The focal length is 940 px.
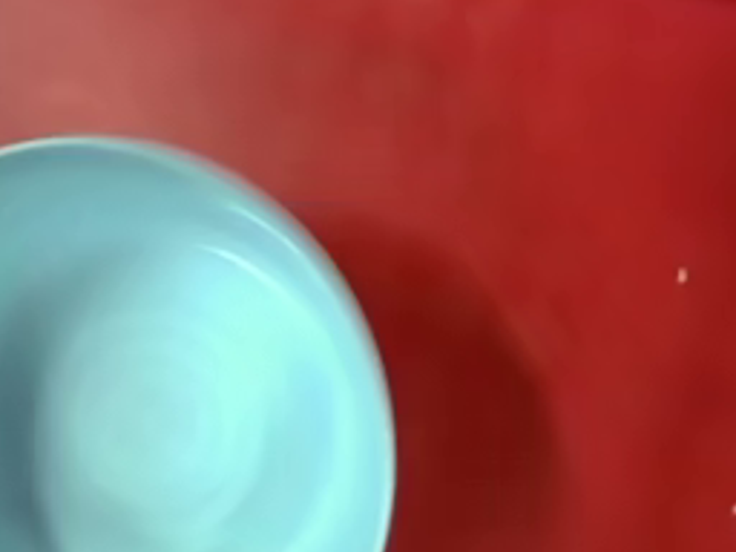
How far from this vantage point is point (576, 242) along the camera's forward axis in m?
0.202

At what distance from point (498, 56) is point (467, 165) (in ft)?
0.077

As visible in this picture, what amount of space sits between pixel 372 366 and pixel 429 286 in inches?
0.91

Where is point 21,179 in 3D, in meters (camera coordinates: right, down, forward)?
(-0.073, -0.020, 0.192)

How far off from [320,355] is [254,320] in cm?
1.7

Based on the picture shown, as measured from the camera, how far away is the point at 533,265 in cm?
20.3

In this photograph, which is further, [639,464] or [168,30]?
[168,30]

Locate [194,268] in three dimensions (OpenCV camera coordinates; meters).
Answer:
(-0.040, -0.002, 0.211)

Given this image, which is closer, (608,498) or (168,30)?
(608,498)

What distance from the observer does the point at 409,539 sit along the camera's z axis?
206 mm

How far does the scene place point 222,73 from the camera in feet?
0.712

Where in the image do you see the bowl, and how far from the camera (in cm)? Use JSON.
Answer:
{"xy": [93, 441], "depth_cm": 21.6}

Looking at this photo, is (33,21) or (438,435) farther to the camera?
(33,21)

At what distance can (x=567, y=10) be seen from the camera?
20.3 centimetres

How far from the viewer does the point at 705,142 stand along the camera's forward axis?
0.197m

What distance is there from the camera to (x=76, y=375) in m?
0.215

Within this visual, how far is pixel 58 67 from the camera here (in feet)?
0.739
